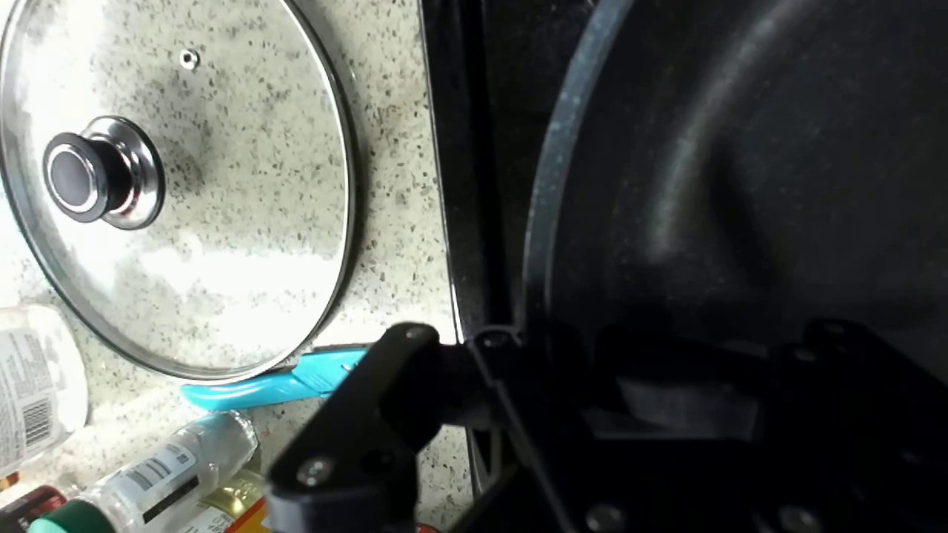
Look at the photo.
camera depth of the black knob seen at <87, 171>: 26.7cm
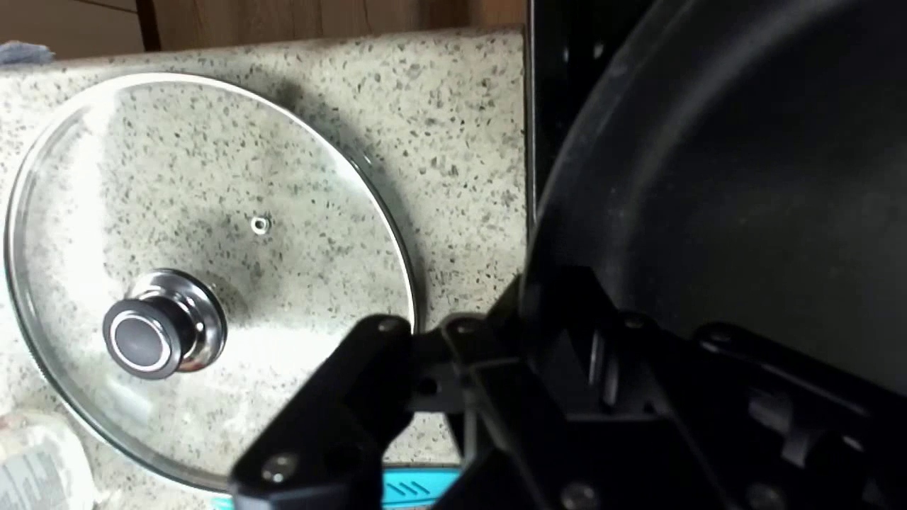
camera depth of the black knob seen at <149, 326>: 25.9cm
